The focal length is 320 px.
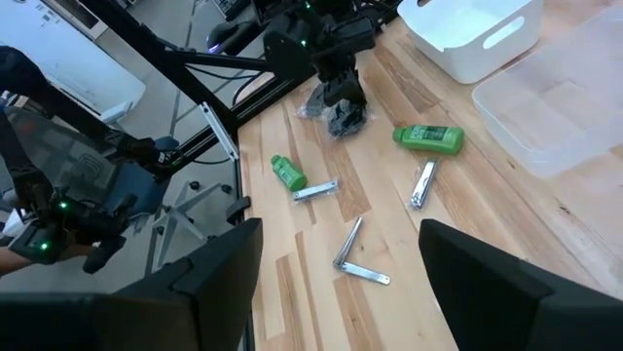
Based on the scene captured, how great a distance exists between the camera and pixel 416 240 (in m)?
0.40

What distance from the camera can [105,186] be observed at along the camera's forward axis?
198.5cm

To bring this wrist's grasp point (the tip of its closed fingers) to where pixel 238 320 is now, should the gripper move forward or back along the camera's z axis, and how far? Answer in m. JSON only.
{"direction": "back", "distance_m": 0.025}

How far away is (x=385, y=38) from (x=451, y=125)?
299mm

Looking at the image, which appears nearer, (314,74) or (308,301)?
(308,301)

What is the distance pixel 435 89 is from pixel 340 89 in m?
0.17

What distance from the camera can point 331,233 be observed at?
479mm

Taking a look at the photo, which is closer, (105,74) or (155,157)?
(155,157)

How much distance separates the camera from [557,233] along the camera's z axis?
1.064 ft

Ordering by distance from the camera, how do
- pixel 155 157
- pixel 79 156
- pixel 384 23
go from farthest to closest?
pixel 79 156 → pixel 155 157 → pixel 384 23

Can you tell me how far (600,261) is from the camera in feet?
0.97

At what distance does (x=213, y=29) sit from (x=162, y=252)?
164.0 cm

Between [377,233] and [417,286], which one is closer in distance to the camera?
[417,286]

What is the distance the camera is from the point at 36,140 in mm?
1694

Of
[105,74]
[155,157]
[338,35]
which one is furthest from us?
[105,74]

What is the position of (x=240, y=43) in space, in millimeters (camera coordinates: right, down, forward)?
(-226, -432, 1010)

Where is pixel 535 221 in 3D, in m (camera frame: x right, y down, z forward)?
(0.246, 0.048, 0.340)

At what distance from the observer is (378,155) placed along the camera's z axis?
508 millimetres

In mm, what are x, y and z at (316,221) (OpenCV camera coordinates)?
(10, 71, 505)

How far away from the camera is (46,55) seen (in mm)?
3673

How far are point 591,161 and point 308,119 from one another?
1.509ft

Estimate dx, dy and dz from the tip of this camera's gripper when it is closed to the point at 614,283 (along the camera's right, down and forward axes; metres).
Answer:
(0.265, 0.077, 0.173)

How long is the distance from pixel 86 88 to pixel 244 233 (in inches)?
196.52

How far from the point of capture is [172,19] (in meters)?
4.07

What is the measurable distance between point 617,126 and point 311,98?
502 mm

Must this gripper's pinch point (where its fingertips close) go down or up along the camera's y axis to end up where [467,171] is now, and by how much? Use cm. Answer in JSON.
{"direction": "up", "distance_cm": 2.7}

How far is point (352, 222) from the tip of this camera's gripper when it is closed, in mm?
366
